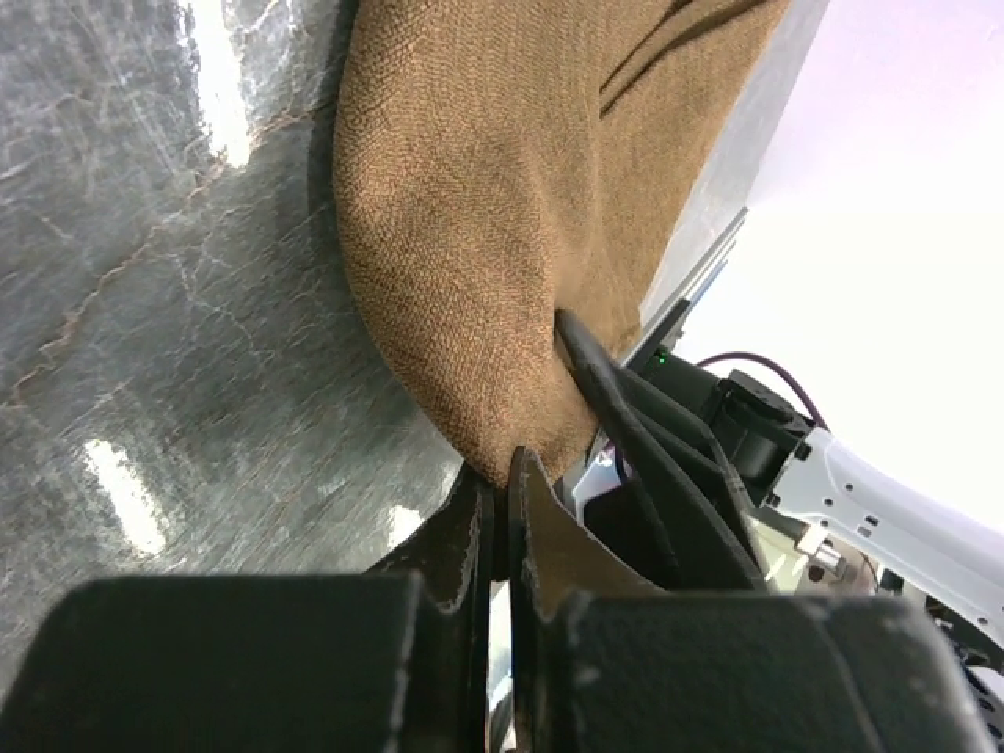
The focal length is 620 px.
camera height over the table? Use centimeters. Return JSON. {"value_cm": 9}
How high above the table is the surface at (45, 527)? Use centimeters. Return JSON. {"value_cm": 0}
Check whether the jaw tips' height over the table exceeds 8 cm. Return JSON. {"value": false}
